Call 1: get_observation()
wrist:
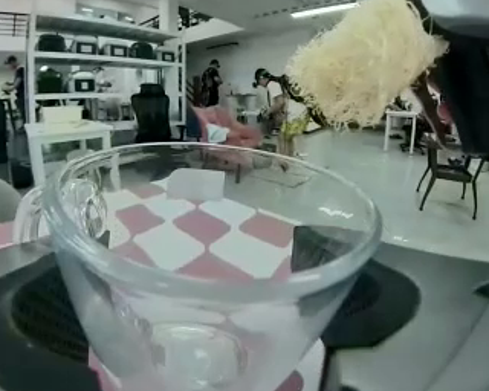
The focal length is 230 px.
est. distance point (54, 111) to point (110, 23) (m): 1.22
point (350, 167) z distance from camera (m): 3.62
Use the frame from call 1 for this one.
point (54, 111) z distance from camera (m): 1.52
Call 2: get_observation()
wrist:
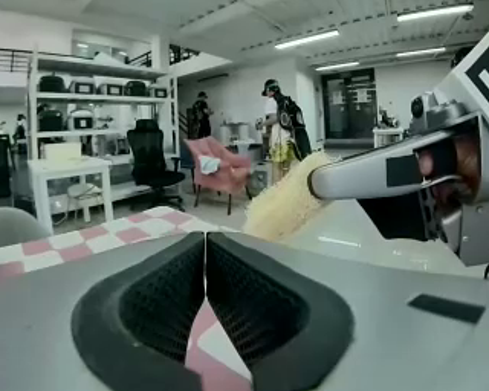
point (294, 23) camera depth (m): 3.46
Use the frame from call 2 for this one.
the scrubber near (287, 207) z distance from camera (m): 0.19
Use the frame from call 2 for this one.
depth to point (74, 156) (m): 1.86
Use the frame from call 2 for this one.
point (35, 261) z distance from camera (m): 0.35
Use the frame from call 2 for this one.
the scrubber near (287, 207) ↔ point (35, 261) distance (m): 0.47
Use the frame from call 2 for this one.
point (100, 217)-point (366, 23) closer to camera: point (100, 217)
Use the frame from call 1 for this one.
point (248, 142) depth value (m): 2.76
